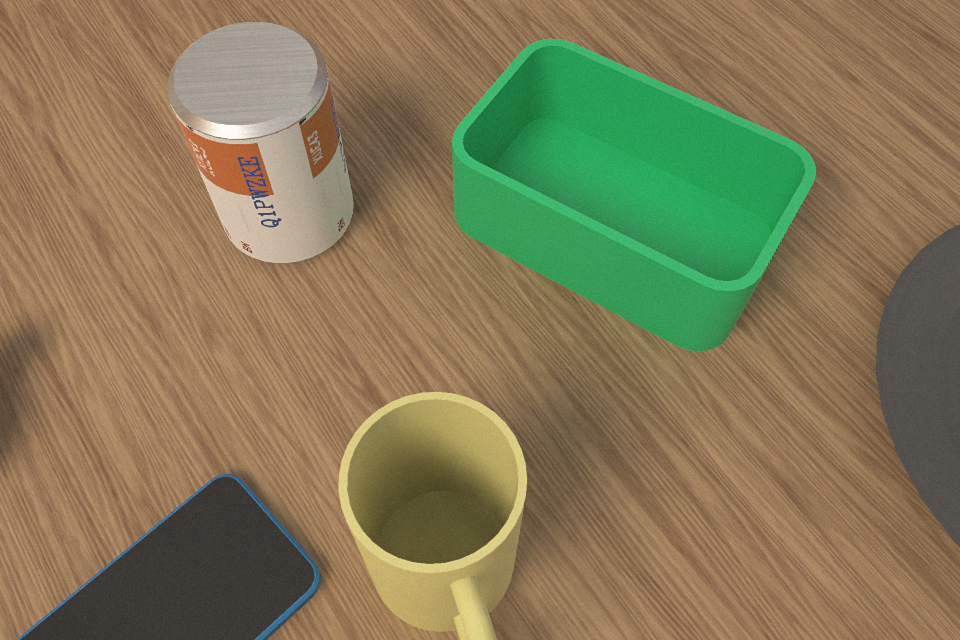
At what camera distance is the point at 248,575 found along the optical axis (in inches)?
15.31

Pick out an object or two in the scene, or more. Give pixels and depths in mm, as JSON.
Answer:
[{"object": "bin", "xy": [629, 183], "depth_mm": 506}]

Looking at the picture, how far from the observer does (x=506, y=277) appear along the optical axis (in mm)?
477

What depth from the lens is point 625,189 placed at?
0.504 metres

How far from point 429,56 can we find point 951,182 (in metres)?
0.327

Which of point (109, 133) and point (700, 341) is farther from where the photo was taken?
point (109, 133)

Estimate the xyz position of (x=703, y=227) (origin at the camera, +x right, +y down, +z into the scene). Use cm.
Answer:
(12.7, -5.2, 49.1)

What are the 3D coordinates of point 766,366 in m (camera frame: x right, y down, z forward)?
(0.149, 0.024, 0.451)

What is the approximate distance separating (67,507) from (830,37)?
1.745ft

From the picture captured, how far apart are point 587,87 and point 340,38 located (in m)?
0.177

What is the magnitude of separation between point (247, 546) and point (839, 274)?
0.341 m

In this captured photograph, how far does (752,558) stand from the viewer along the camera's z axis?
402mm

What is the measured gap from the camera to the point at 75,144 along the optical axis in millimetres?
522

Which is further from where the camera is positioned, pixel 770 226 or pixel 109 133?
pixel 109 133

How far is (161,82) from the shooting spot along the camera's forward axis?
547 millimetres

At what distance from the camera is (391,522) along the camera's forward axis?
15.96 inches

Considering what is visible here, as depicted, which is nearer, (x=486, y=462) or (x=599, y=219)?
(x=486, y=462)

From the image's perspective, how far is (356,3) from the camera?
0.583 meters
